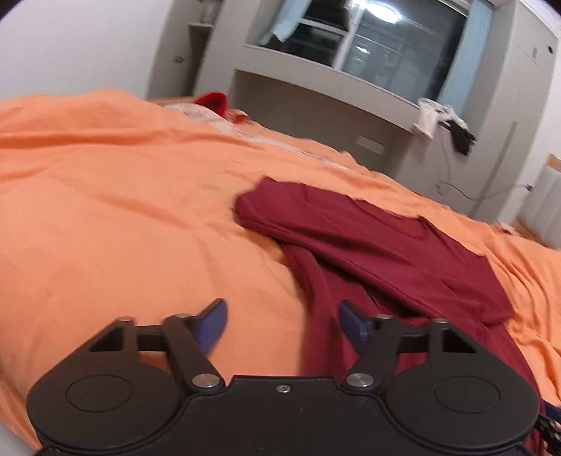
Estimate how far from the lens the surface at x=115, y=109 is. Report lengths in m.

0.41

Depth of the surface at x=445, y=52 from the viewer? Report lengths in m.

1.91

Say the depth of the surface at x=404, y=165. Report lengths in m.

1.82

I'm wondering how far the surface at x=404, y=165 is from the surface at x=473, y=218. Report lengths in m.

0.81

Taking depth into account, what's the distance between the surface at x=265, y=153 and the surface at x=459, y=182? Report lengths in m.

1.92

